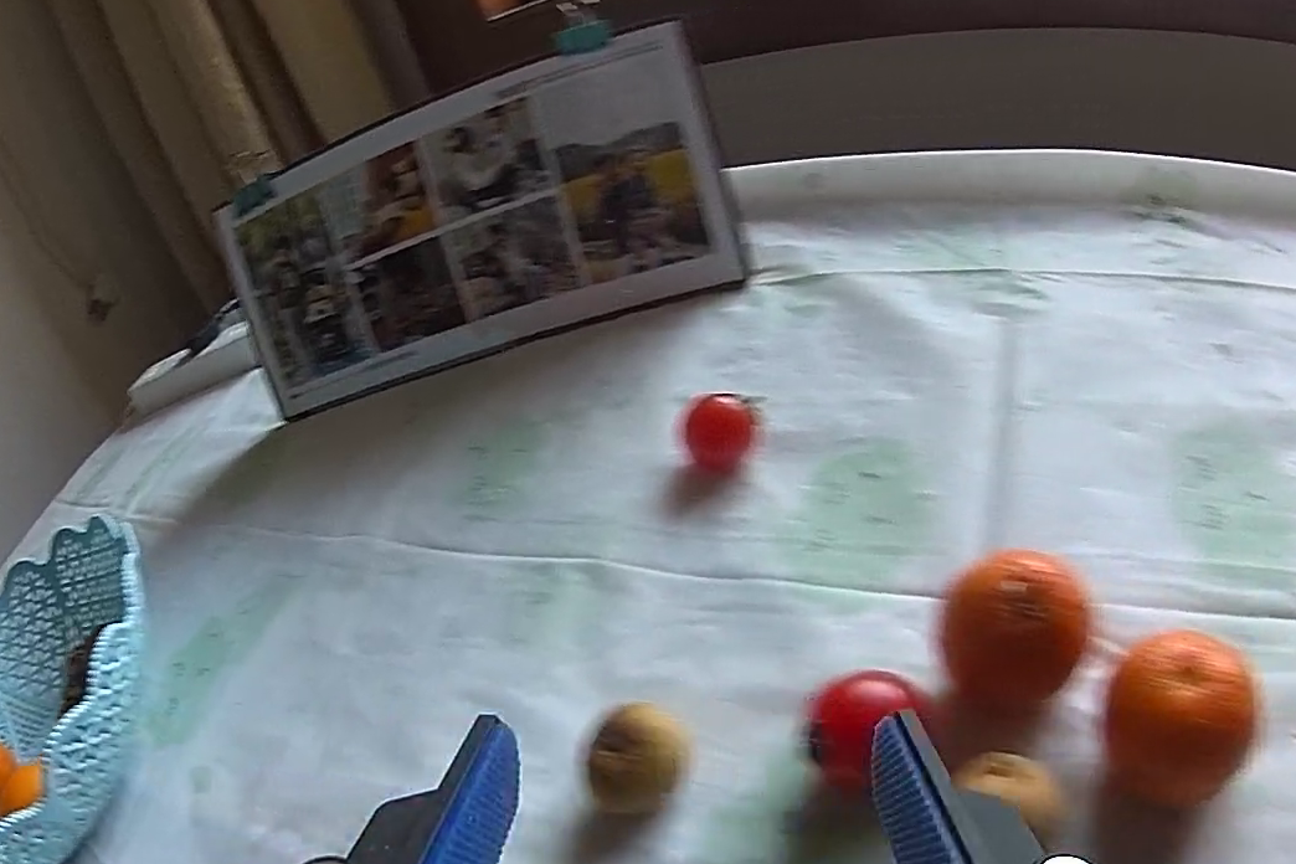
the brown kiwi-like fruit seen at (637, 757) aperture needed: 2.4 centimeters.
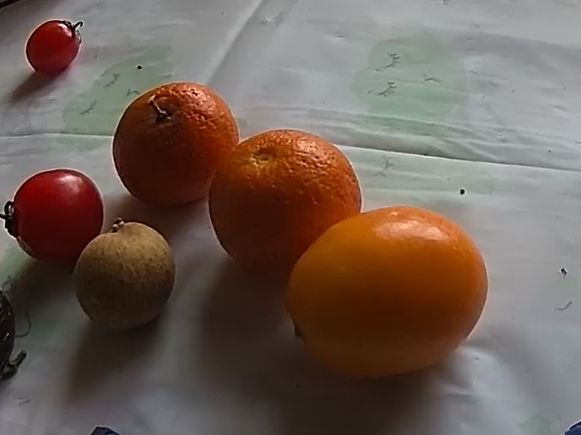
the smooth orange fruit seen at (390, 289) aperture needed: 4.3 centimeters.
